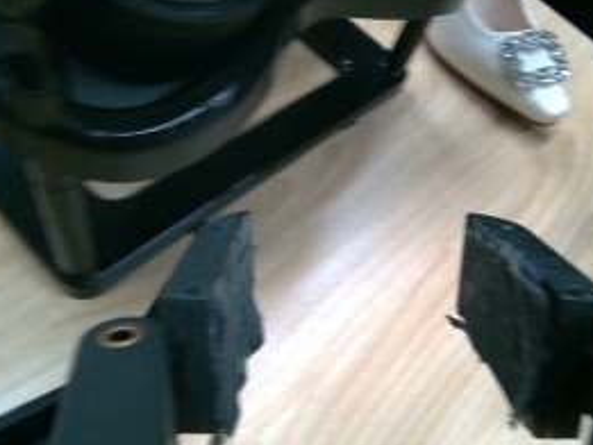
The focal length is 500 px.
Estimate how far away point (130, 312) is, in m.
0.224
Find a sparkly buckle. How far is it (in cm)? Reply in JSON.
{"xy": [537, 39], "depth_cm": 35.6}
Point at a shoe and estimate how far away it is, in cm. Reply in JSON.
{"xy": [487, 39], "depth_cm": 34.7}
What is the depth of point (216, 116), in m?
0.158
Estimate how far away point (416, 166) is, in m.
0.322
